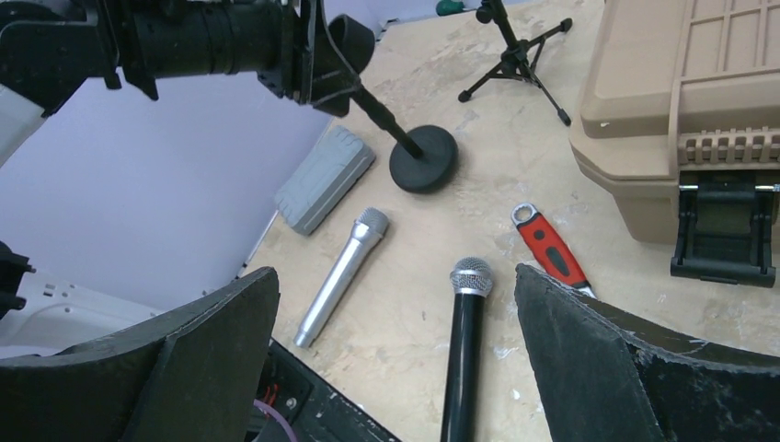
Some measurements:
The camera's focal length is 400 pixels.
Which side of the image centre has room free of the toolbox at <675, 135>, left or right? left
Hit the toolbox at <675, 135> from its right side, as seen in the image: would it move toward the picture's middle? yes
